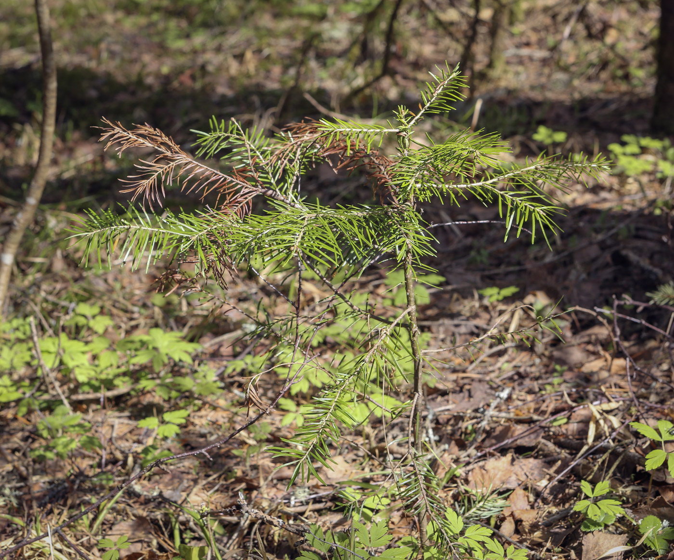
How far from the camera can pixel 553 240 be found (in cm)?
350

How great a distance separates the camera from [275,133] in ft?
4.96

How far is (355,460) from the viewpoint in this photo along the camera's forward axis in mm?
2400

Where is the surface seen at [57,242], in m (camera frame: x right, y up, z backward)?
(-2.18, 0.29, -3.95)

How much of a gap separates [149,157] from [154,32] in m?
4.02

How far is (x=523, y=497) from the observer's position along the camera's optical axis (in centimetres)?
209

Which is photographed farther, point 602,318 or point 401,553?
point 602,318

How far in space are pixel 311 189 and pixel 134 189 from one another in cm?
326

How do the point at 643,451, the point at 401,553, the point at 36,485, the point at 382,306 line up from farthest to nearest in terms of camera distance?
the point at 382,306 → the point at 36,485 → the point at 643,451 → the point at 401,553

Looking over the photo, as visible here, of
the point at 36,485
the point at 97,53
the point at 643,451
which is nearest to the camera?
the point at 643,451

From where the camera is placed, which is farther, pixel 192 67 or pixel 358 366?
pixel 192 67

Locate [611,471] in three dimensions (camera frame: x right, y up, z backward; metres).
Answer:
(1.06, -0.74, -1.95)

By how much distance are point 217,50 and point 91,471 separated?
6.68 metres

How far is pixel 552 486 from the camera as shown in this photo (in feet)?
6.96

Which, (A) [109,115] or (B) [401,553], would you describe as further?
(A) [109,115]

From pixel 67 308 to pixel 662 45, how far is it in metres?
4.88

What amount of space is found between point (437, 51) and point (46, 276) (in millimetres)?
5449

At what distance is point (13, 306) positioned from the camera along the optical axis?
3.58 metres

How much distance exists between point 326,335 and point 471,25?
3.61 metres

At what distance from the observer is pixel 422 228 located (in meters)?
1.31

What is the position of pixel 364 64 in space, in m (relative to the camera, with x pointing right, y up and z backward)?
(0.34, 2.69, -6.34)

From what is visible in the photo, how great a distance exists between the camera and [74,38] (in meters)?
8.01

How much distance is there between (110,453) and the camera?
2.60 meters
